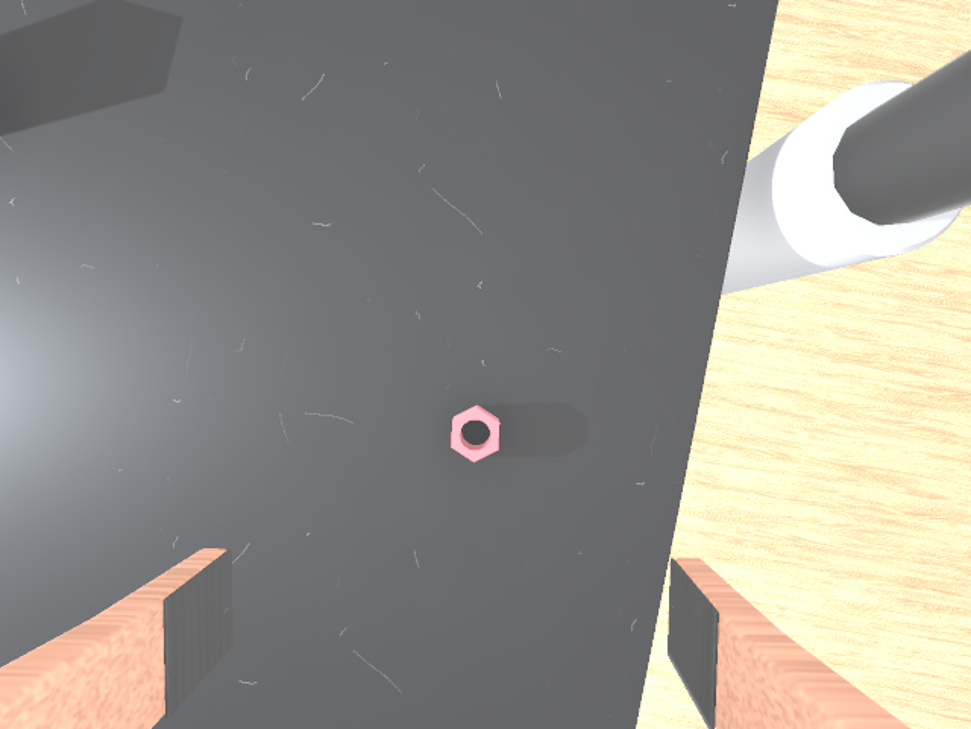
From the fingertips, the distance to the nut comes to 0.16 meters.
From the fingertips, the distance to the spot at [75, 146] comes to 0.33 meters.
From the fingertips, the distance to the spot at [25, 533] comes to 0.32 meters.
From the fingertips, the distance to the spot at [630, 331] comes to 0.20 meters.
